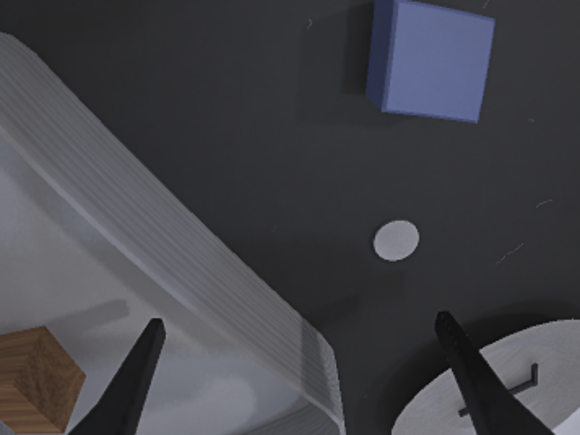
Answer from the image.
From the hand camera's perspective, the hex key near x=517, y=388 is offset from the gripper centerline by 3 in down.
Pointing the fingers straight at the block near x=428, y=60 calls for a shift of 1 in right and 4 in up.
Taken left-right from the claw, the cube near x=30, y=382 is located 5 in left.
